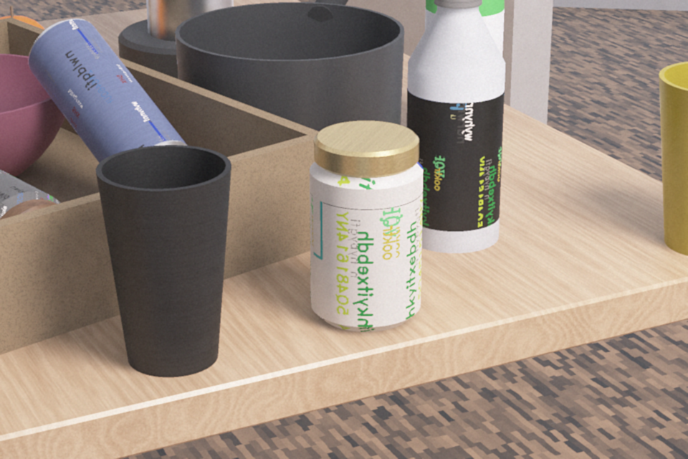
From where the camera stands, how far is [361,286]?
0.867 metres

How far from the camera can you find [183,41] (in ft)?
3.647

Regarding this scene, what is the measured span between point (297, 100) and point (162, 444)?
0.333m

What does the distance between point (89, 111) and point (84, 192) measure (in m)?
0.093

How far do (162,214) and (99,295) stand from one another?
0.410ft

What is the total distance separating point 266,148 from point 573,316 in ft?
0.704

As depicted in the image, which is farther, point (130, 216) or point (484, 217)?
point (484, 217)

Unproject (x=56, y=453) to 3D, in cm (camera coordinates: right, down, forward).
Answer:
(-14.8, 11.5, 79.2)

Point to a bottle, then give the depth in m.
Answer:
[458, 128], 0.959 m

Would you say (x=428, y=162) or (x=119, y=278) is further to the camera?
(x=428, y=162)

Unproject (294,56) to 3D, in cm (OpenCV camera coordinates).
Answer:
(-3.9, -13.9, 123.2)

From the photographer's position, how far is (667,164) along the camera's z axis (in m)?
0.976

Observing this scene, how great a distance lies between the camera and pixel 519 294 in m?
0.932

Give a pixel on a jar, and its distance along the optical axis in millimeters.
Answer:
(365, 225), 853 millimeters

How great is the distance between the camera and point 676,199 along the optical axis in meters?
0.977

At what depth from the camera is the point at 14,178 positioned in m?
0.934

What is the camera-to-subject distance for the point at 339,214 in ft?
2.804

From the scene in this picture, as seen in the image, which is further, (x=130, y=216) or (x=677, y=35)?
(x=677, y=35)

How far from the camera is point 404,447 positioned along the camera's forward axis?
2031 mm
